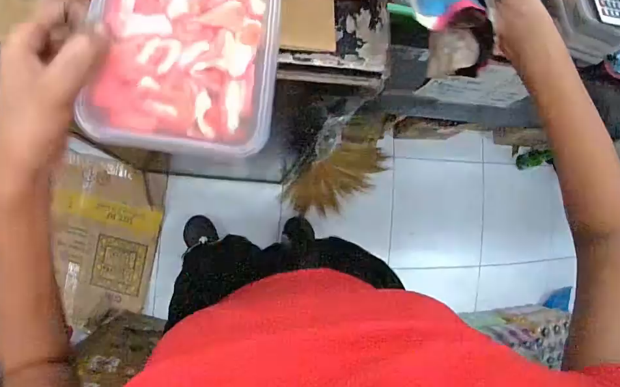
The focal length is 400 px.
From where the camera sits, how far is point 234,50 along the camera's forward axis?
231 mm

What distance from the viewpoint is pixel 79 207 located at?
126.8 centimetres

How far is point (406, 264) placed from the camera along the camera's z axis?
141.6cm

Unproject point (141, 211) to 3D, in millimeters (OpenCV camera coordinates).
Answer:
(-571, 74, 1292)

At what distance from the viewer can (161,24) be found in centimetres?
21.2

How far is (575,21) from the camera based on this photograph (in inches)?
24.40

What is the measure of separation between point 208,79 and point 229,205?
1.118 metres

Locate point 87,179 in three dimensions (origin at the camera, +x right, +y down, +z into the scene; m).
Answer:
(-0.782, -0.030, 1.268)

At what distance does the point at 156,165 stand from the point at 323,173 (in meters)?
0.561

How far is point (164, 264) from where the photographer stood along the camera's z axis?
129.3 centimetres

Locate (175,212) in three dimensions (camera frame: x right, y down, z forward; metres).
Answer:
(-0.454, 0.071, 1.316)

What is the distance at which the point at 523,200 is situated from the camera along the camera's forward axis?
151.2 centimetres

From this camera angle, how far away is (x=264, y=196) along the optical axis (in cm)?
133.9

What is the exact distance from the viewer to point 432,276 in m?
1.407
